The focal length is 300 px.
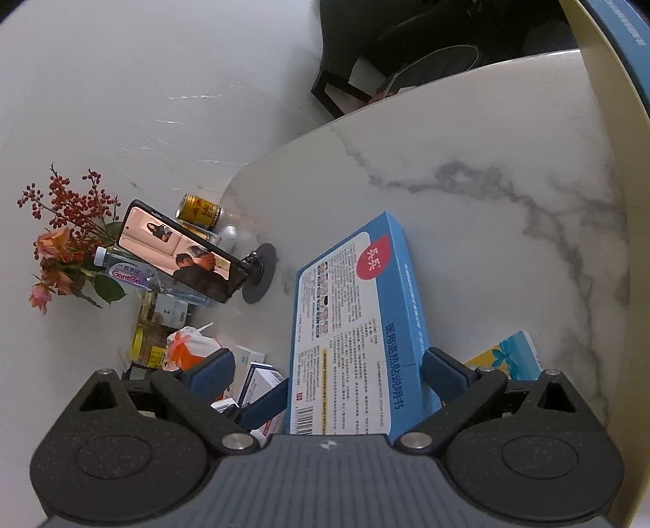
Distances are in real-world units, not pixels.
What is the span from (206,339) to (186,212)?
0.295 meters

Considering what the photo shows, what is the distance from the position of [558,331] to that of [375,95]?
1008 millimetres

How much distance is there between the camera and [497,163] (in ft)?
0.639

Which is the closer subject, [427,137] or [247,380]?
[427,137]

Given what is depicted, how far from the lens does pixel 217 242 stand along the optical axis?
50.6 cm

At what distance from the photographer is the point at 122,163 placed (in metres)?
0.514

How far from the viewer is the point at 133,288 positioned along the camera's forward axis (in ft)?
1.420

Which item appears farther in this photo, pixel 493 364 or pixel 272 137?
pixel 272 137

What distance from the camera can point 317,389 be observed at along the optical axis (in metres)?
0.175

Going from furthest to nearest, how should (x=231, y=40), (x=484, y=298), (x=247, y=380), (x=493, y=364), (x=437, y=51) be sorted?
(x=437, y=51) > (x=231, y=40) > (x=247, y=380) > (x=484, y=298) > (x=493, y=364)

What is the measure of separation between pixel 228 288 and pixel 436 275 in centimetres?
25.0

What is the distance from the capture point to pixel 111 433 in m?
0.049

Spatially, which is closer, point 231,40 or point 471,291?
point 471,291

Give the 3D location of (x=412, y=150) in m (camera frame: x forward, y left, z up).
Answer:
(0.267, -0.080, 0.126)

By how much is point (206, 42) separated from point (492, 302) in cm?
87.8

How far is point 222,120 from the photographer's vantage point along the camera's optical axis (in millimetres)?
650

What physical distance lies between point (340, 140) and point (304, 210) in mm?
104

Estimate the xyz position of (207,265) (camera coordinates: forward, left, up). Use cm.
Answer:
(33.3, 14.1, 1.8)

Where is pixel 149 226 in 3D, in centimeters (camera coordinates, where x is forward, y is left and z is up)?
(28.8, 19.6, 6.0)

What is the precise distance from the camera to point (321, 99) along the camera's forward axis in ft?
2.599

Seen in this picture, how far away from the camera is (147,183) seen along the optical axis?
0.561 metres

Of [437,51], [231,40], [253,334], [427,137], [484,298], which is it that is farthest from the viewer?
[437,51]

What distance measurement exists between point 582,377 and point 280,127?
0.837 metres
